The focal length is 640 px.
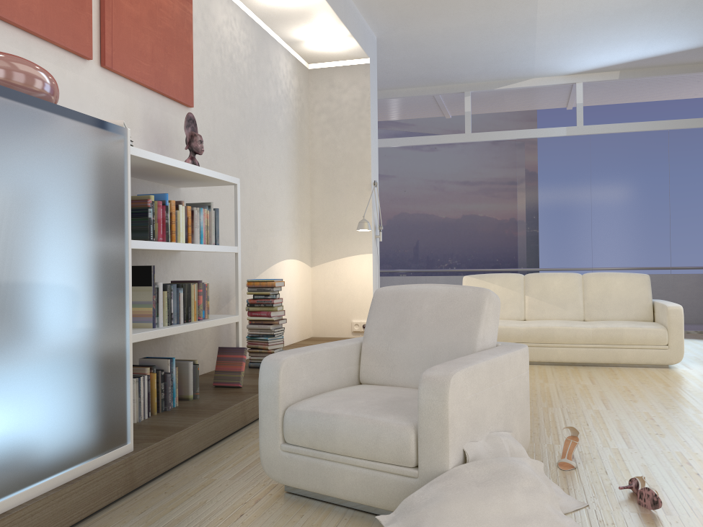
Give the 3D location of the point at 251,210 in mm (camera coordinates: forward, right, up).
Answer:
(5639, -883, 470)

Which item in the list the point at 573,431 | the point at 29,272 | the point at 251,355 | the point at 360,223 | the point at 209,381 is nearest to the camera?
the point at 29,272

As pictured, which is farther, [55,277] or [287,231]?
[287,231]

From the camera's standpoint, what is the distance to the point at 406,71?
8625mm

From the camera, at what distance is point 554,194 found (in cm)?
898

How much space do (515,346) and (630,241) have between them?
6.63m

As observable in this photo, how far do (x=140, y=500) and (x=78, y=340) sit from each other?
724mm

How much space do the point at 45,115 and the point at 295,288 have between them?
449cm

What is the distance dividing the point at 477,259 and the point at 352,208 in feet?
28.8

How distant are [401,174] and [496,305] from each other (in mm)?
11729

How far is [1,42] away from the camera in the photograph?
297 cm

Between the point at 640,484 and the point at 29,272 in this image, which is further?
the point at 640,484

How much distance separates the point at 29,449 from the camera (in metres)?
2.20

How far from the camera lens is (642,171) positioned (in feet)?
28.5

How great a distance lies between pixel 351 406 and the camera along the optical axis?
2.57 meters

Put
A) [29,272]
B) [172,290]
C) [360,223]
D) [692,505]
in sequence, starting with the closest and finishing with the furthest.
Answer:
[29,272] < [692,505] < [172,290] < [360,223]

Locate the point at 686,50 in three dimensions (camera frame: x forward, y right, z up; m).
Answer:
(7.90, 4.15, 2.65)

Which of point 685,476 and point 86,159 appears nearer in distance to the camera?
point 86,159

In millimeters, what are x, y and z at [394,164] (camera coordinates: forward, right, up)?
(14382, 975, 2224)

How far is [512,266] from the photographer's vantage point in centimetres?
1573

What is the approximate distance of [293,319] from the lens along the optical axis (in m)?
6.63

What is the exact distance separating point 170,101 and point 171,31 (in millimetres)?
466

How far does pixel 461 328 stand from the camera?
113 inches
